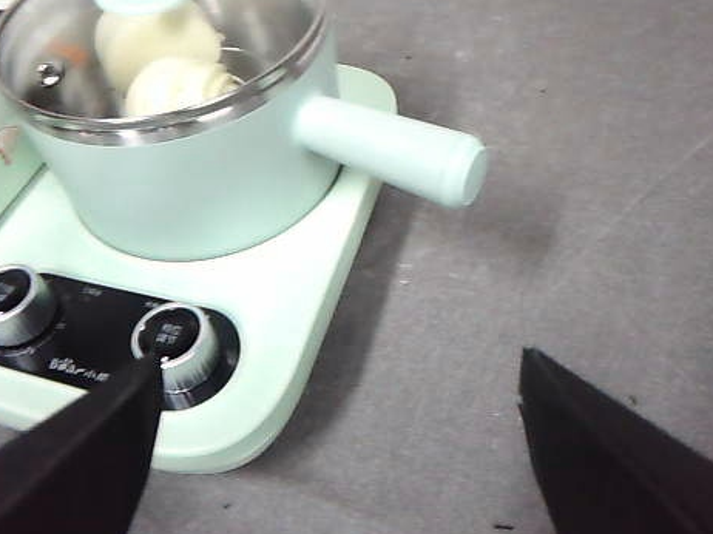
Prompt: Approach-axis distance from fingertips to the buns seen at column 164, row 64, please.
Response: 24.4 centimeters

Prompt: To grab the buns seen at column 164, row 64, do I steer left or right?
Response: left

